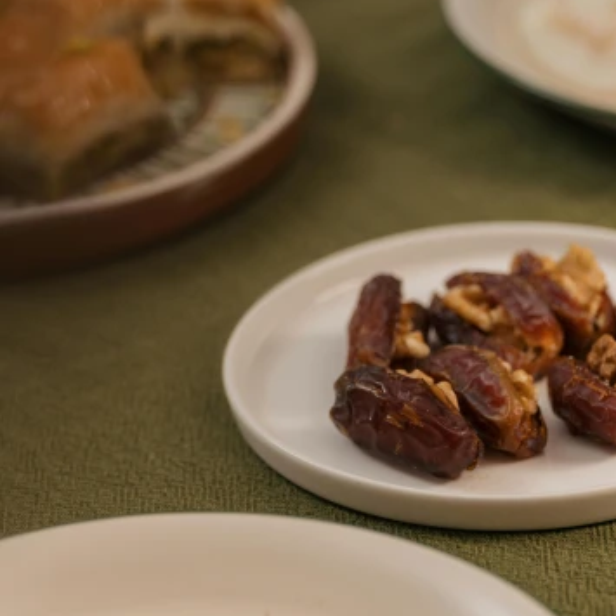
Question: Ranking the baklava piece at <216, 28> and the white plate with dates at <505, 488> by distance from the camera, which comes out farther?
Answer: The baklava piece.

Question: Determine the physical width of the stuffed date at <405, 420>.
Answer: 1.0 inches.

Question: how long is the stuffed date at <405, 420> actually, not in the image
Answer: 1.8 inches.

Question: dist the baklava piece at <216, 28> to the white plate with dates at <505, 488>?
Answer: 11.1 inches.

